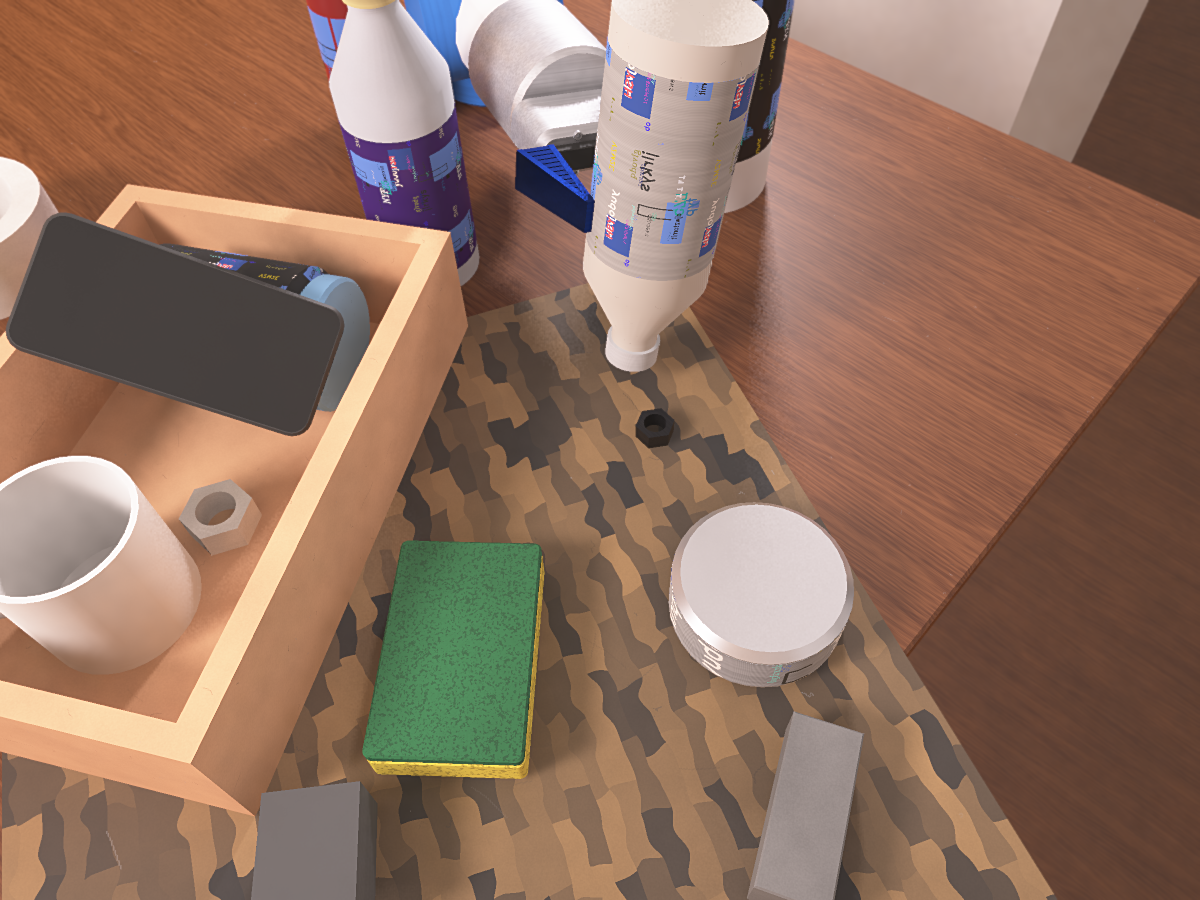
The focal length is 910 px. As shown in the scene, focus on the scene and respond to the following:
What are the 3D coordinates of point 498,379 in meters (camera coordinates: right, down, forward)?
(-0.060, -0.042, 0.544)

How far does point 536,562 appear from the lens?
17.39 inches

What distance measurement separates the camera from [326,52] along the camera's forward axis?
0.62 metres

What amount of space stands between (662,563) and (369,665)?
0.15 metres

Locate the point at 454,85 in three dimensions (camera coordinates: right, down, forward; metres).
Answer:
(-0.110, -0.277, 0.694)

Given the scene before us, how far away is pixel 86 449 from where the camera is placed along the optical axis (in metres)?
0.52

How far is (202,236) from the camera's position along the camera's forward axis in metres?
0.54

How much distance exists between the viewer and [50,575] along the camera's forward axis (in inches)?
17.76

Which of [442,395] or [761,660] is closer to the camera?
[761,660]

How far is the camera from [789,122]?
27.12 inches

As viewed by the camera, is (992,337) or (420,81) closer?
(420,81)

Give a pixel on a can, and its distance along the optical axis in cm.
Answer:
(759,594), 42.0 cm

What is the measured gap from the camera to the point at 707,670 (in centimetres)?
43.6

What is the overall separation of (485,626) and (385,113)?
27.1cm

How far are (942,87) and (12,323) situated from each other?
1.28 m

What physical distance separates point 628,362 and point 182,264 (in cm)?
23.3

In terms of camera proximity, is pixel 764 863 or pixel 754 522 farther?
pixel 754 522

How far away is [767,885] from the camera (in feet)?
1.17

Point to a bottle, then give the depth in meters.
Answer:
(665, 159), 0.400 meters
